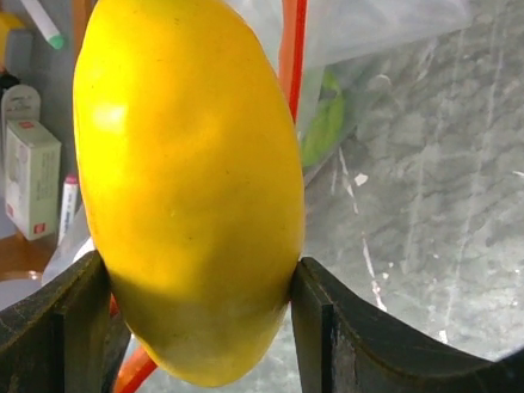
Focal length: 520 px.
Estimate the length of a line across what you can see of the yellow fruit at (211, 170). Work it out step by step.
Physical size ~ 4.8 cm
Endpoints: (83, 190), (298, 157)
Size in pixels = sqrt((298 - 83)**2 + (190 - 157)**2) = 218 px
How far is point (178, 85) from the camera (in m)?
0.098
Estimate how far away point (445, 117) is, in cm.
26.3
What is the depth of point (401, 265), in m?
0.303
